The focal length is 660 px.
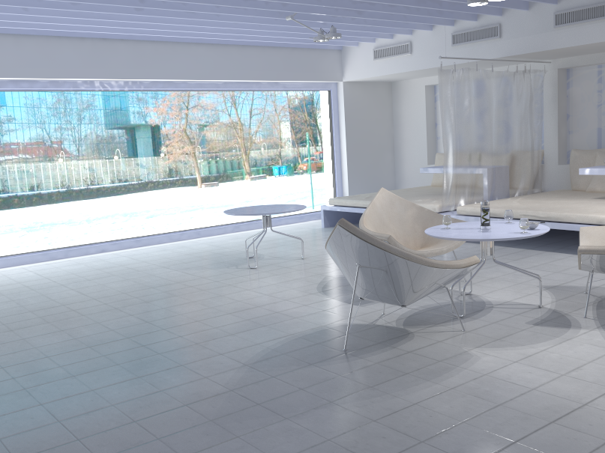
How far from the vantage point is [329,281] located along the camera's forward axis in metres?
5.63

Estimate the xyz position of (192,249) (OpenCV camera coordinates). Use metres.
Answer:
(-1.28, 0.27, 7.77)

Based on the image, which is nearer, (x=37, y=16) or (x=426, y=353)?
(x=426, y=353)

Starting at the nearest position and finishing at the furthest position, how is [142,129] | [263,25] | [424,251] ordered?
1. [424,251]
2. [263,25]
3. [142,129]

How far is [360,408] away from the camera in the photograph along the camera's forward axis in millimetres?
2964

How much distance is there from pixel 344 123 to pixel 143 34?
11.2ft

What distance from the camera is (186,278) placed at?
6.11 m

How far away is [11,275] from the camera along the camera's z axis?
22.5 ft

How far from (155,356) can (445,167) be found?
433cm

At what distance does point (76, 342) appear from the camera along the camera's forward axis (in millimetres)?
4299

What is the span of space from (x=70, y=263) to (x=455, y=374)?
5.19 meters

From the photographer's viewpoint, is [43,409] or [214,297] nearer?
[43,409]

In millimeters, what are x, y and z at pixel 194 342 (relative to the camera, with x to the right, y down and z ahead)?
(-665, 718, 4128)

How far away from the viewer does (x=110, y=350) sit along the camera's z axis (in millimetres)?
4090

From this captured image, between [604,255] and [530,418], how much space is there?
5.19 ft

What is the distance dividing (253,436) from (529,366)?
4.86ft

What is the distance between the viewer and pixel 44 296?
575cm

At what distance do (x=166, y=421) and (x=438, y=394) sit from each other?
4.07ft

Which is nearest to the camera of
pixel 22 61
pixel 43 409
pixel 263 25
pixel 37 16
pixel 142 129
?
pixel 43 409

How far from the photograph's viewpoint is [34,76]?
23.8 ft

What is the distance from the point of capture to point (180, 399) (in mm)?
3219

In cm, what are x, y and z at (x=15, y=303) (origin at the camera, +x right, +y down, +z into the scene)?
(-235, 63, 554)

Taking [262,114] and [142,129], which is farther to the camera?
[262,114]
